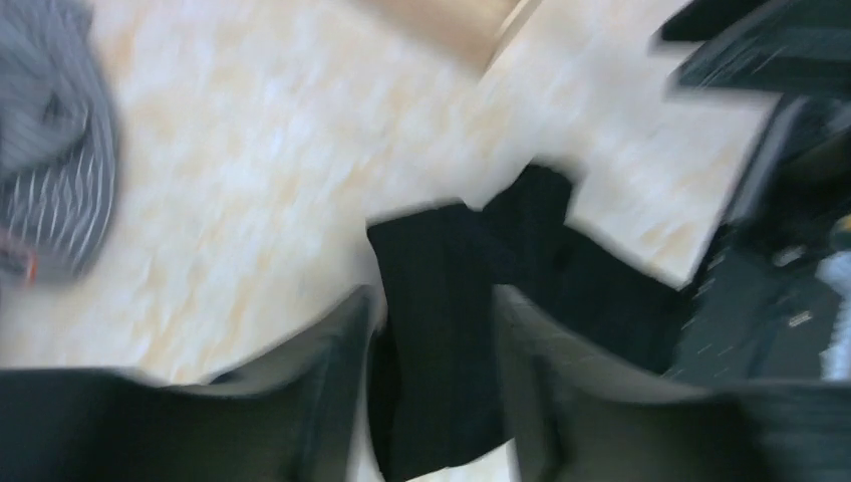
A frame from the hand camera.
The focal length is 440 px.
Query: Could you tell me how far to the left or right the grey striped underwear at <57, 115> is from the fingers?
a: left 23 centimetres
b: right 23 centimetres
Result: a
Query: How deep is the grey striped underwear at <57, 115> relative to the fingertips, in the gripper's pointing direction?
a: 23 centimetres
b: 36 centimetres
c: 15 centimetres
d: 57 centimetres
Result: c
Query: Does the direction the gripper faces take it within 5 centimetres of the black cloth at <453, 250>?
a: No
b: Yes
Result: a
